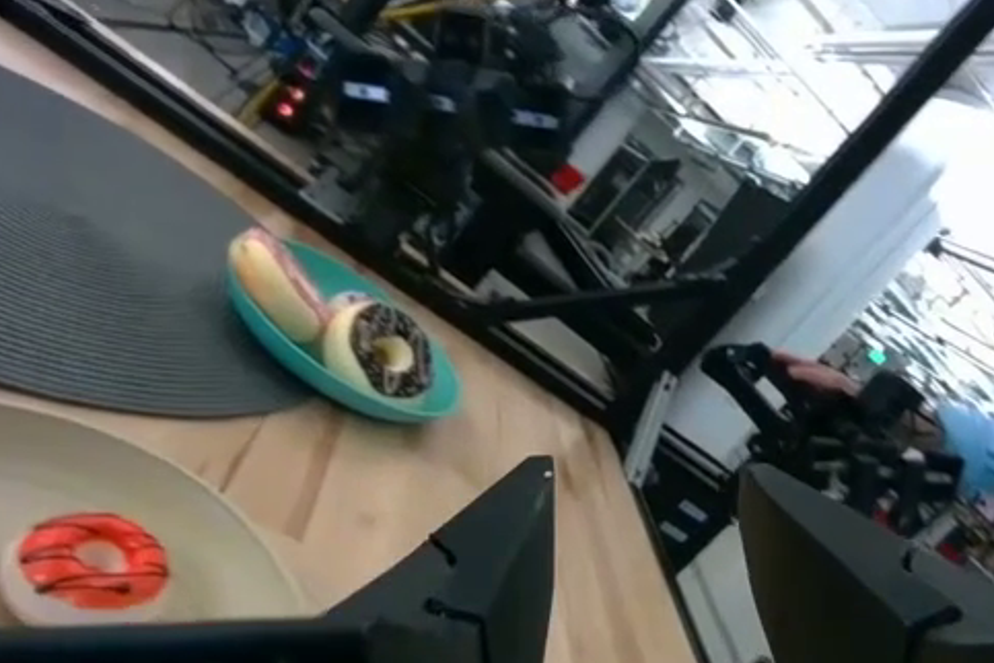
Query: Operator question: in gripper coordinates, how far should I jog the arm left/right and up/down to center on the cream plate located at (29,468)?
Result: Go 22.5cm left and 6.4cm down.
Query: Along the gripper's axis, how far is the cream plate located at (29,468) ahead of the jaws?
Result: Close to 12.5cm.
